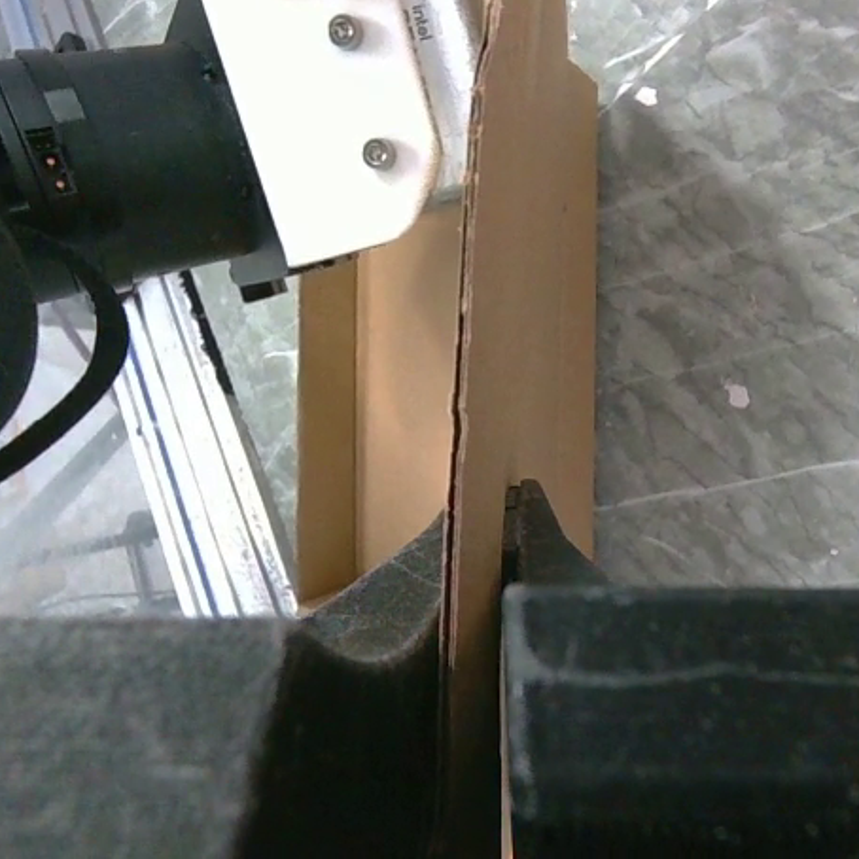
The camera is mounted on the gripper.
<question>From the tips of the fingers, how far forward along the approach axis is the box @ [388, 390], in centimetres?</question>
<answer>In the pointing direction, the distance still to close between the jaws and the box @ [388, 390] is 11.7 cm.</answer>
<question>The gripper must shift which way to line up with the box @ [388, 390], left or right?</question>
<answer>In the photo, the box @ [388, 390] is found to the left of the gripper.</answer>
